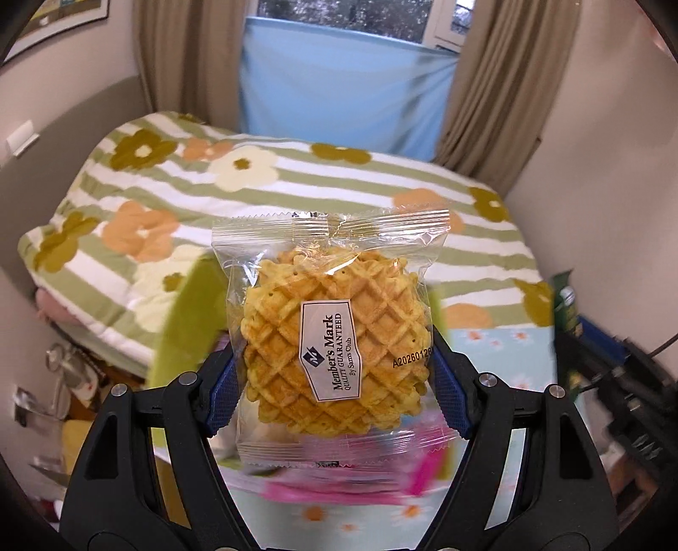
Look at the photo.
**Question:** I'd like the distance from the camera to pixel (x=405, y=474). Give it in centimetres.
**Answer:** 18.1 centimetres

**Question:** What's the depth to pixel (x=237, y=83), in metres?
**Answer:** 1.029 metres

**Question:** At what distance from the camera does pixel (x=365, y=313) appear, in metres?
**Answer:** 0.090 metres

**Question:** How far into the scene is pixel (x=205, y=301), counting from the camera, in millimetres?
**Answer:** 309 millimetres

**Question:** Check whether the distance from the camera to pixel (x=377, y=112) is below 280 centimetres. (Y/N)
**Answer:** Y

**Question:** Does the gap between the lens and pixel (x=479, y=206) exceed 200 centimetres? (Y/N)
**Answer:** N

